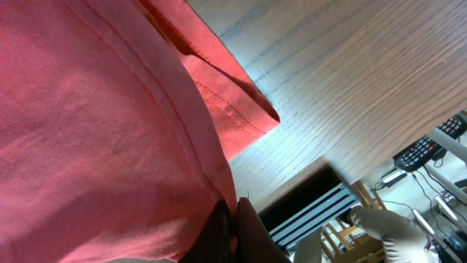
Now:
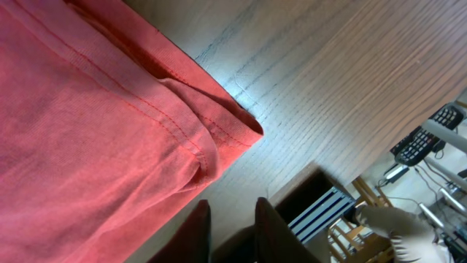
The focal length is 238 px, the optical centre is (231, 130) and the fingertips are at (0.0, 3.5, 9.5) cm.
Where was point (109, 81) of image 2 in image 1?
[129, 53]
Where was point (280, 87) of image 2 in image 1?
[302, 75]
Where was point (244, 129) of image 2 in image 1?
[262, 115]
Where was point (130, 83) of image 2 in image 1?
[152, 57]
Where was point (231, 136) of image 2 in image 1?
[248, 121]
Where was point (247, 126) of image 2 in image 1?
[265, 111]
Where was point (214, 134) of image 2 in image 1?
[230, 118]
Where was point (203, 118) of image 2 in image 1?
[221, 100]
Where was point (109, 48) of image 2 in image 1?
[134, 16]
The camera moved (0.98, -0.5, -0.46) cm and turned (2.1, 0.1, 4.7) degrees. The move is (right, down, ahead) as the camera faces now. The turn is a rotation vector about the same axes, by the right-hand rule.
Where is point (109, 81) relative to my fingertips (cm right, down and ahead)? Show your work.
Match in image 1: (129, 53)
Lens distortion: small
With the camera's turn undone = (129, 53) rotated by (-2.1, -0.1, -4.7) degrees = (124, 71)
Shift in x = 124 − 109 = 15 px
Pixels from centre = 124 − 231 = -107 px
Depth = (focal length × move right − pixels from centre × move ahead) ÷ shift = (238 × 0.98 − (-107) × (-0.46)) ÷ 15 = (233.24 − 49.22) ÷ 15 = 184.02 ÷ 15 = 12.3 cm
Right of the camera = (x − centre x) × depth ÷ focal length = (109 − 231) × 12.3 ÷ 238 = -6.3 cm
Down from the camera = (y − centre y) × depth ÷ focal length = (81 − 130) × 12.3 ÷ 238 = -2.5 cm
Offset = (right, down, depth) − fingertips = (-6.3, -2.5, 12.3) − (0.0, 3.5, 9.5) = (-6.3, -6.0, 2.8) cm
Would closing now pinch that exact spot? no
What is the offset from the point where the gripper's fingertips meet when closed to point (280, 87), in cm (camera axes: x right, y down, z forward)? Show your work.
Match in image 1: (302, 75)
Lens distortion: small
With the camera's turn undone = (302, 75) rotated by (-2.1, -0.1, -4.7) degrees = (297, 79)
Shift in x = 297 − 280 = 17 px
Pixels from centre = 297 − 231 = 66 px
Depth = (focal length × move right − pixels from centre × move ahead) ÷ shift = (238 × 0.98 − 66 × (-0.46)) ÷ 17 = (233.24 − (-30.36)) ÷ 17 = 263.6 ÷ 17 = 15.5 cm
Right of the camera = (x − centre x) × depth ÷ focal length = (280 − 231) × 15.5 ÷ 238 = 3.2 cm
Down from the camera = (y − centre y) × depth ÷ focal length = (87 − 130) × 15.5 ÷ 238 = -2.8 cm
Offset = (right, down, depth) − fingertips = (3.2, -2.8, 15.5) − (0.0, 3.5, 9.5) = (3.2, -6.3, 6.0) cm
Would closing now pinch that exact spot? no
